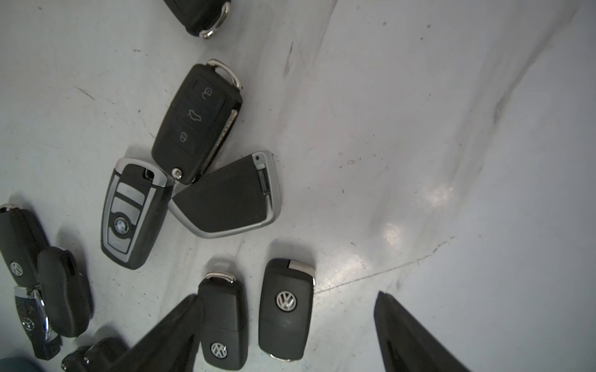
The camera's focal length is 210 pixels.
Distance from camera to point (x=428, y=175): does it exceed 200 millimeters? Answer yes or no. no
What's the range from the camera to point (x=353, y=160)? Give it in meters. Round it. around 0.12 meters
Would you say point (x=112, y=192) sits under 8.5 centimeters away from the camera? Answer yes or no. no
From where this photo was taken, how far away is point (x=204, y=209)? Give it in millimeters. around 131 millimeters
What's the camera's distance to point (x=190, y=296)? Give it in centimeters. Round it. around 9 centimeters
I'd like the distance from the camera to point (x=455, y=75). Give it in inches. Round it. around 4 inches
